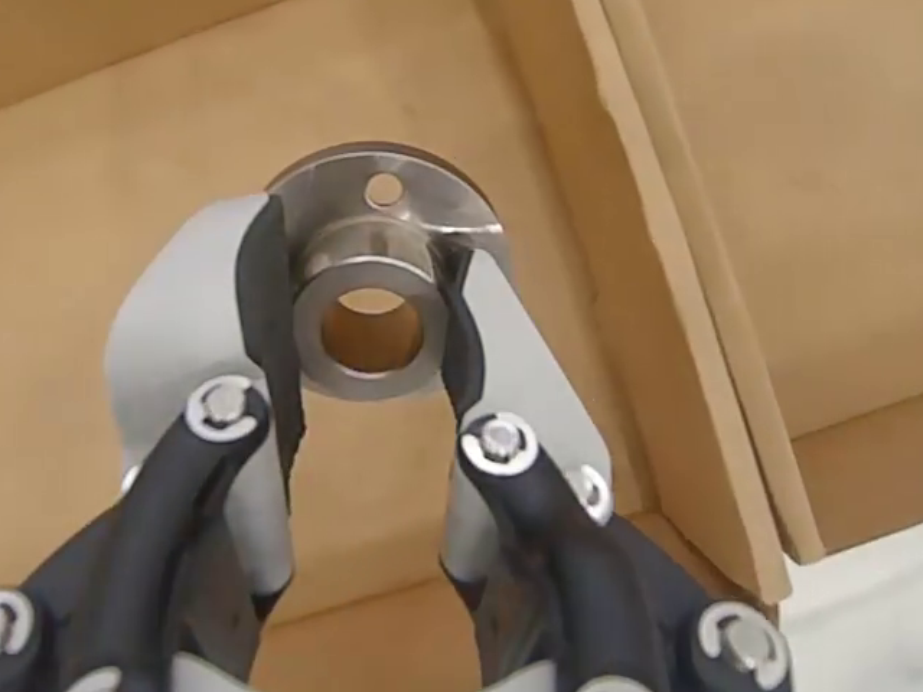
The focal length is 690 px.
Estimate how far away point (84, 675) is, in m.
0.061
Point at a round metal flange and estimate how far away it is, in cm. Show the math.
Pixel: (375, 216)
Opposite edges: (376, 143), (418, 391)
Size in the image = √((418 − 376)² + (391 − 143)²) = 252 px
Actual size ≈ 5.0 cm
Distance = focal length × actual size ÷ size in the image = 690 × 5.0 ÷ 252 = 13.7 cm
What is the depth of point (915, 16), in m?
0.221
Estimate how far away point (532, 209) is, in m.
0.226
